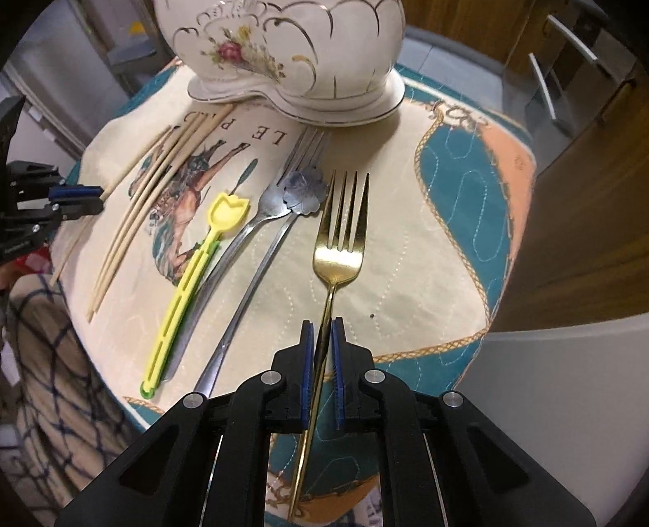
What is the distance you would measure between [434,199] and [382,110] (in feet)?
0.213

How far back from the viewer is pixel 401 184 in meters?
0.147

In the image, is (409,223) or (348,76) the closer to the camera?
(348,76)

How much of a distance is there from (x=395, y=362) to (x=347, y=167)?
118 mm

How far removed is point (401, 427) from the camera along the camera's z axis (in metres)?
0.055

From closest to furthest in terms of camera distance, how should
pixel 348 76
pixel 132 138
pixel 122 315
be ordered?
pixel 348 76
pixel 122 315
pixel 132 138

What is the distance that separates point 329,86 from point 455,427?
0.524 feet

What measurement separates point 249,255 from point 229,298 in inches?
1.05

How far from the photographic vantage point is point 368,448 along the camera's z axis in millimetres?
108

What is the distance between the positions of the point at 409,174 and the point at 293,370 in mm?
132

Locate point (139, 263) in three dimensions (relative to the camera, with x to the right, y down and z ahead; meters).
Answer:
(-0.127, -0.001, 0.140)

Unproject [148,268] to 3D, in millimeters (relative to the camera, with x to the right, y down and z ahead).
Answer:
(-117, 3, 139)

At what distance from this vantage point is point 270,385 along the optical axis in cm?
7.3

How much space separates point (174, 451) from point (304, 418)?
0.131 feet

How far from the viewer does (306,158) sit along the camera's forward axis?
15.5cm

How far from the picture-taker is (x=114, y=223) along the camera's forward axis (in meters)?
0.151

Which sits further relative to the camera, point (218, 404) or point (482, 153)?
point (482, 153)

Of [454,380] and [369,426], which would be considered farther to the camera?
[454,380]

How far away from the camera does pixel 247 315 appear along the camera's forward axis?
129mm

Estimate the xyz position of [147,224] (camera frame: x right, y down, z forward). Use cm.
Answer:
(-12.6, -2.8, 14.8)

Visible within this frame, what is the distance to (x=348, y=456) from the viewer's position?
10.7cm

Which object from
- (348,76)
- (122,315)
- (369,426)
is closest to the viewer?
(369,426)

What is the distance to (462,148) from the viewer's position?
0.152 metres
